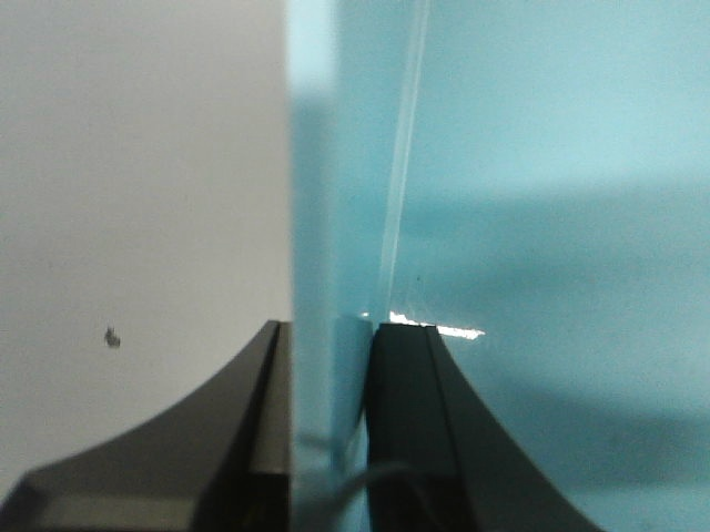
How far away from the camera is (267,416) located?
0.083 metres

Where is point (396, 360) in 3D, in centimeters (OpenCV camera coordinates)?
(0.9, 2.1, 9.5)

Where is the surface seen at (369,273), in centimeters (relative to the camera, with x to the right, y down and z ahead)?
(0.8, 1.0, 16.3)

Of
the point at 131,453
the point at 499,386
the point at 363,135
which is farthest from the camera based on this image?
the point at 499,386

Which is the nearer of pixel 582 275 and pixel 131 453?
pixel 131 453

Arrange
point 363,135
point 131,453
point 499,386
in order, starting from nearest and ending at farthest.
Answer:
1. point 131,453
2. point 363,135
3. point 499,386

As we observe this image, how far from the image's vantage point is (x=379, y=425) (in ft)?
0.260

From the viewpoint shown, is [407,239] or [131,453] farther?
[407,239]

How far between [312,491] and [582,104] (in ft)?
0.450

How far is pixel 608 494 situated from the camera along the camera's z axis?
0.579 feet

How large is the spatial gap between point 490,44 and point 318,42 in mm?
52

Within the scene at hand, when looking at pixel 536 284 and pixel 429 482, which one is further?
pixel 536 284

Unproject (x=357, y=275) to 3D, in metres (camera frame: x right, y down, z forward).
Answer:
(0.004, 0.009, 0.146)

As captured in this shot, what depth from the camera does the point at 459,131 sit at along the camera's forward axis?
171 mm

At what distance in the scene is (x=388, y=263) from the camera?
17.9cm

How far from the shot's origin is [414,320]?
181mm

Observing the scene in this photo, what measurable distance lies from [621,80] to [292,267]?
13.3 cm

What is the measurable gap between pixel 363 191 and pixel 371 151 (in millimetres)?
11

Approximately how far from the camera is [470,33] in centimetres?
16.5

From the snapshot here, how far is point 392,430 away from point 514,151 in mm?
116

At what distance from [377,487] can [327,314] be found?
1.03 inches

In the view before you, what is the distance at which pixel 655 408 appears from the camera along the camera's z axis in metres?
0.168

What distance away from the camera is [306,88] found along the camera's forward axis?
15.4 cm
